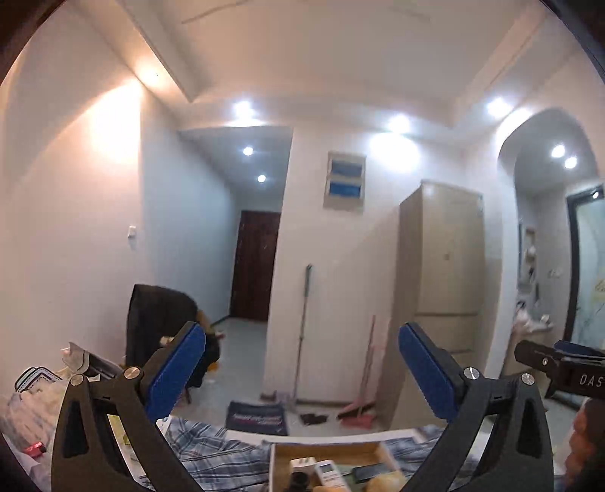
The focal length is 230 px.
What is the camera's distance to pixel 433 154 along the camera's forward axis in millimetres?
1785

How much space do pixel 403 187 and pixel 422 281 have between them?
0.917m

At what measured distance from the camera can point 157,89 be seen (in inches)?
52.27

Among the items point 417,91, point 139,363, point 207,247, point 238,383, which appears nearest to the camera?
point 139,363

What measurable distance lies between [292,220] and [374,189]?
2.346 feet

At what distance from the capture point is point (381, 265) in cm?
171.5

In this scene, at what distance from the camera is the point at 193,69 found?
1296mm

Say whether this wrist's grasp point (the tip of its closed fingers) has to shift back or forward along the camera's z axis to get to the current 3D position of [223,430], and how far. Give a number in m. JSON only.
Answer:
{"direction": "forward", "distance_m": 0.288}

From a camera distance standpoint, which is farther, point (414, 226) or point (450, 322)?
point (414, 226)

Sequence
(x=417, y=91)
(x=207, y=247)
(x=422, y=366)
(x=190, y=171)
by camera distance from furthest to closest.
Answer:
(x=207, y=247), (x=190, y=171), (x=417, y=91), (x=422, y=366)

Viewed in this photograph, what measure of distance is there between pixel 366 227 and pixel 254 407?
1.668 m

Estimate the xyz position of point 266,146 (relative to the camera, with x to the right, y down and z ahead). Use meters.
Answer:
(-0.399, -1.225, 2.388)

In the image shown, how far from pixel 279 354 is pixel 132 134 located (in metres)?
2.149

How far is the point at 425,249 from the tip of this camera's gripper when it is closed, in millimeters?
1325

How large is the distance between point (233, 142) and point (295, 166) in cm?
104.4

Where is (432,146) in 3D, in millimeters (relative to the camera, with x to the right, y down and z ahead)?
(1242, -1043, 1792)

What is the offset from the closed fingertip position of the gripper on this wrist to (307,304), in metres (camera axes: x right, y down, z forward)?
(0.039, 0.328, 1.585)

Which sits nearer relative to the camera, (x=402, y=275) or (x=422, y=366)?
(x=422, y=366)

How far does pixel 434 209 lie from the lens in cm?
124.4

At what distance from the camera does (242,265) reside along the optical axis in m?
4.424

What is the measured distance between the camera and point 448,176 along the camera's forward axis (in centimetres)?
176.0

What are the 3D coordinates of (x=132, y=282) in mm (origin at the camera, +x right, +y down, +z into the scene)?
(-1498, 237, 1638)

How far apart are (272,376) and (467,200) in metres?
1.935

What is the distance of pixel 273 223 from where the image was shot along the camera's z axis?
4.461m

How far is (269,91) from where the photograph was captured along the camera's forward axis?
60.05 inches

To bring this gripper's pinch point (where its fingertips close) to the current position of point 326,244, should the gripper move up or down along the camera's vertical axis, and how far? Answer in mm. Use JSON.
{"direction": "up", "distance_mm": 117}

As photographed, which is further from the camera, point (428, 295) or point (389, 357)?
point (389, 357)
